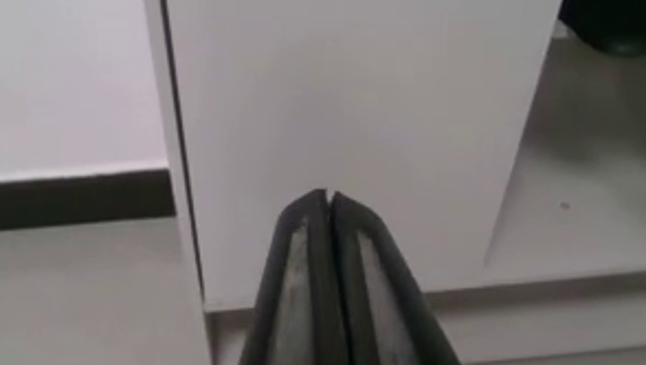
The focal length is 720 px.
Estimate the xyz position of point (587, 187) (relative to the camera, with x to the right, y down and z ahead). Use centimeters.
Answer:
(22.2, 0.6, 62.4)

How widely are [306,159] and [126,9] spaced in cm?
25.1

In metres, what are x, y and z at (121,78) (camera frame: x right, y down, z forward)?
(-0.179, -0.092, 0.628)

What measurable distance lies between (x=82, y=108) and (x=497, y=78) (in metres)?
0.38

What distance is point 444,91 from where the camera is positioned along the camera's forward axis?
0.42 m

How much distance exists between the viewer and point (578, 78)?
712 mm

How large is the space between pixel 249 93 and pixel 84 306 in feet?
1.15

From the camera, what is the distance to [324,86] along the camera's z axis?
0.41 metres

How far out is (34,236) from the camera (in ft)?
2.29

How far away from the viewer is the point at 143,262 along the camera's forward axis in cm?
68.9

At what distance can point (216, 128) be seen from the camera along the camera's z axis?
1.338 feet

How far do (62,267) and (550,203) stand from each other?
455 millimetres

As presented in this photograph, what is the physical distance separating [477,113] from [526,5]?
0.228ft

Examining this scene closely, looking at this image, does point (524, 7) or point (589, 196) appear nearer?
point (524, 7)

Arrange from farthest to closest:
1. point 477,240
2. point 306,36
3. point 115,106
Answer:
point 115,106, point 477,240, point 306,36

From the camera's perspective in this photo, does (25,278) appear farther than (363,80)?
Yes

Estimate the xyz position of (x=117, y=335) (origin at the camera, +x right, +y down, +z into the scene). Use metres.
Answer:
(-0.189, 0.139, 0.631)

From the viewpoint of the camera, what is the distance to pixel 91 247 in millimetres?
696

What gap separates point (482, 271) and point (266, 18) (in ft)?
0.92

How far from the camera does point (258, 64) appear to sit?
387mm

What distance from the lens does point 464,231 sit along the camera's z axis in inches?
20.06

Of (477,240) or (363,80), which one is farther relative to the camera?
(477,240)

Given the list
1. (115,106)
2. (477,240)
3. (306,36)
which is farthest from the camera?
(115,106)
